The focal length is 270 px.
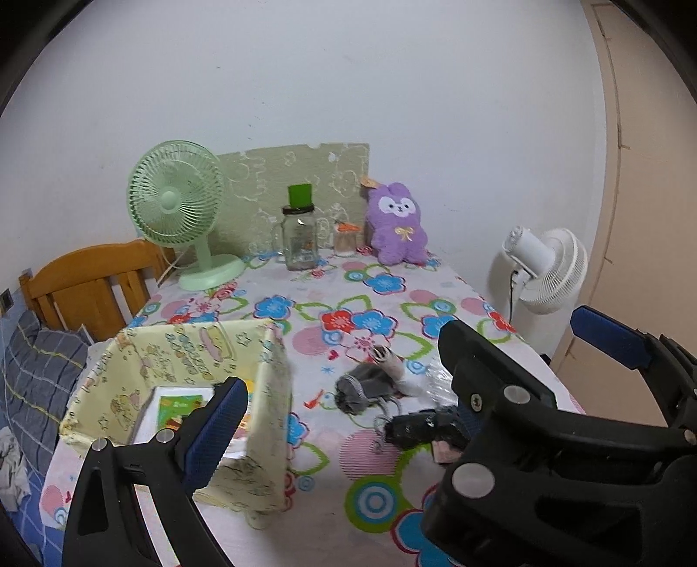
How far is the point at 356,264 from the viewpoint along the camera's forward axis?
61.6cm

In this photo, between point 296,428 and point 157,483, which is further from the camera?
point 296,428

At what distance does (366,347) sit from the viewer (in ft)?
1.200

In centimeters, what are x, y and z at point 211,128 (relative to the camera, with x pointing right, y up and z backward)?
(-35.5, 44.8, -50.4)

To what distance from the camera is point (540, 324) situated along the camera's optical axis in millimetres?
1063

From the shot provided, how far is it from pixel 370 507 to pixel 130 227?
869 millimetres

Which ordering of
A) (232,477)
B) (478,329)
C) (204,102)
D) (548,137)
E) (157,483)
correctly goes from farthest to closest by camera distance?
(548,137) > (204,102) > (478,329) > (232,477) > (157,483)

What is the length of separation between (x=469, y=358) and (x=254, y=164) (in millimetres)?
686

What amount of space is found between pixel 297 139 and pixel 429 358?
23.03 inches

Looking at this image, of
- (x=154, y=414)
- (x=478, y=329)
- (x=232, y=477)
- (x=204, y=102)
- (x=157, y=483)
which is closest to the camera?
(x=157, y=483)

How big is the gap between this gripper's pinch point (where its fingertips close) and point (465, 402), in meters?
0.068

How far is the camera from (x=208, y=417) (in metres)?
0.079

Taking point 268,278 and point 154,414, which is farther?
point 268,278

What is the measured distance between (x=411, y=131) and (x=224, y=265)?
58.9 centimetres

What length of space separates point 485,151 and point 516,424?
852 millimetres

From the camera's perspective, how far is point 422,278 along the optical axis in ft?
1.811

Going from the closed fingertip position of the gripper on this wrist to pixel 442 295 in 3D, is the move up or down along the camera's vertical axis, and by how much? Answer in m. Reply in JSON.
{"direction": "up", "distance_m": 0.053}

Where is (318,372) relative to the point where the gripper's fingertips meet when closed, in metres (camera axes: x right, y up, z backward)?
(-0.040, -0.049, -0.195)

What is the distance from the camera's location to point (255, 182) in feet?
1.990

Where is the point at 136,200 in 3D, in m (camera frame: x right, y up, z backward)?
(-0.417, 0.202, -0.366)

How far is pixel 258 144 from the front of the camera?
557 mm

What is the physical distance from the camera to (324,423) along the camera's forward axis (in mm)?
260

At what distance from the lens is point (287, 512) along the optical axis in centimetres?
17.3

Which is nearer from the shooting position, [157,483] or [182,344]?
[157,483]

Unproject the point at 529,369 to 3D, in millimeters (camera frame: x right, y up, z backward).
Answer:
(251, -91, -309)

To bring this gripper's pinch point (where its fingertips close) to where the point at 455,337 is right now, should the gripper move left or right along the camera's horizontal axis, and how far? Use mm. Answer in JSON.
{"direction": "right", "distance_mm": 37}

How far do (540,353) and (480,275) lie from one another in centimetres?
77.0
